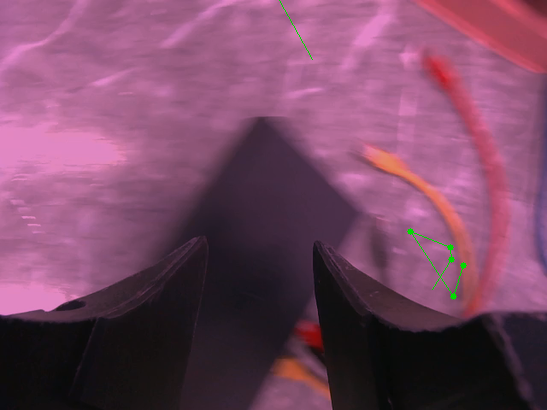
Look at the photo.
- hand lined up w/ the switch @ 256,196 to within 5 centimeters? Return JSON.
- {"result": true}
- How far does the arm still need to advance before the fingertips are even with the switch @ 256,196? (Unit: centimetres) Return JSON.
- {"result_cm": 4.7}
